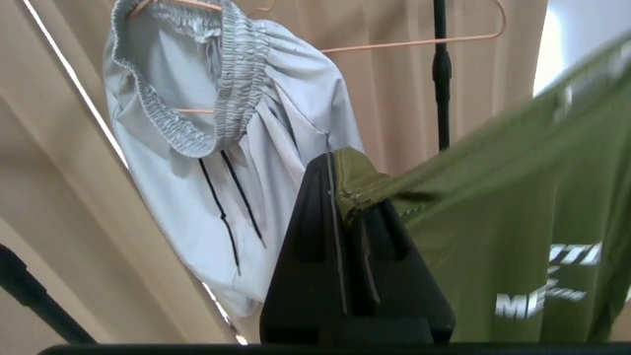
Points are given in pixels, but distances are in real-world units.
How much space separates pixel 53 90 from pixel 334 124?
48.2cm

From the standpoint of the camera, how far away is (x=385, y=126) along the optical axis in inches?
34.29

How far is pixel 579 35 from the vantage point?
3.379ft

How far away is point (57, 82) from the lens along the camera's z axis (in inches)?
19.80

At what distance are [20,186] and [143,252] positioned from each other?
9.90 inches

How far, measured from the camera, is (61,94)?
512 millimetres

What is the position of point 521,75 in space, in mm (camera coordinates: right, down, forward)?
(731, -360, 1113)

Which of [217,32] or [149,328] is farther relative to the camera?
[149,328]

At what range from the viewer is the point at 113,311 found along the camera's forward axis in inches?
27.95

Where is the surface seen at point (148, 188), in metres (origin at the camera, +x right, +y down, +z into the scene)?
(-0.286, 0.019, 0.552)

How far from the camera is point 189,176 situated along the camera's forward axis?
550 millimetres

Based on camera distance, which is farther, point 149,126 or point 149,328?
point 149,328

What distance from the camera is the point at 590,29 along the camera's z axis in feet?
3.30

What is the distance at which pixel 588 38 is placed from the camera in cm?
102.1

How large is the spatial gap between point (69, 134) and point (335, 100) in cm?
49.9

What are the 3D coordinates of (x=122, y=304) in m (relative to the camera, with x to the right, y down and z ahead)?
(-0.432, 0.287, 0.717)

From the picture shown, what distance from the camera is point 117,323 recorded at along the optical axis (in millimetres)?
724

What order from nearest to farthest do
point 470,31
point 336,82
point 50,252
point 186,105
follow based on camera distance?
point 336,82 → point 186,105 → point 50,252 → point 470,31

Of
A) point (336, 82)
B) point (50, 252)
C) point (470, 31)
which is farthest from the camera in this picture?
point (470, 31)

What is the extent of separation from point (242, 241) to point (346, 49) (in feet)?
1.59

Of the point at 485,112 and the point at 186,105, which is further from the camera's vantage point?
the point at 485,112

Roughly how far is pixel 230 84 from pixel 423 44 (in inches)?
27.18

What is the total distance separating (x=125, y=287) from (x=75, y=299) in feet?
0.30
